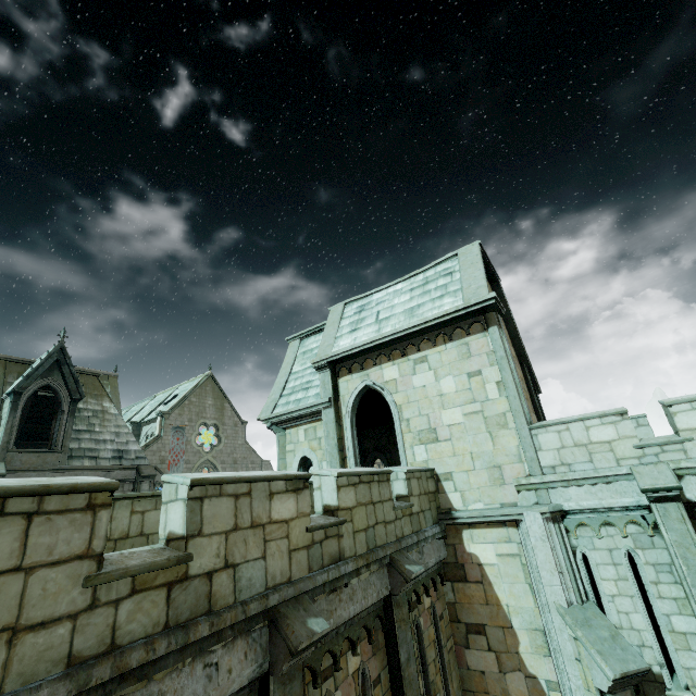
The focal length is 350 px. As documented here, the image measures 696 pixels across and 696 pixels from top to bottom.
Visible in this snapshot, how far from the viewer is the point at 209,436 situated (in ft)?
158

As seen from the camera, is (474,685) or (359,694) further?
(474,685)

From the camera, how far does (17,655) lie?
268cm

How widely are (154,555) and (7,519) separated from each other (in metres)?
1.45

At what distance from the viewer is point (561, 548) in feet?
27.0

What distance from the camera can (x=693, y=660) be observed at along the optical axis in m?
6.84

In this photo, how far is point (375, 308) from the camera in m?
13.5

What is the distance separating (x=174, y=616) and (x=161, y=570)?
0.48m

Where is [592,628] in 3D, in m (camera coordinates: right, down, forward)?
(5.14, 5.89, 7.32)

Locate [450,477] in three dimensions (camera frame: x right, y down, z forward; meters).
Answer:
(2.98, 3.76, 10.08)

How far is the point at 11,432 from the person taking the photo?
1616 centimetres

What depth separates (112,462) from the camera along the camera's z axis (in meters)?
19.3

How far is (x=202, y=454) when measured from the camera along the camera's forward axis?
134ft

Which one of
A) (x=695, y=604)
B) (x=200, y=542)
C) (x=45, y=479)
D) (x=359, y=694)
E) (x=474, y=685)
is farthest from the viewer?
(x=474, y=685)

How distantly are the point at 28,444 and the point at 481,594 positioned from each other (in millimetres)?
30415

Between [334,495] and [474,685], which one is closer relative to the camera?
[334,495]

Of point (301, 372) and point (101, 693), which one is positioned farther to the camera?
point (301, 372)

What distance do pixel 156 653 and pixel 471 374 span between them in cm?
934

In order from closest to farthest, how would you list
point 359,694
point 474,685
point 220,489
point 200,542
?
point 200,542 → point 220,489 → point 359,694 → point 474,685

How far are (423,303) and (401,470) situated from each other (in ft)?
18.4

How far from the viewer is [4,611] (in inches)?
106

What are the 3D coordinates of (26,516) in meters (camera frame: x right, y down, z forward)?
(-2.73, 1.43, 2.96)

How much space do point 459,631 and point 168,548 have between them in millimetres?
8618
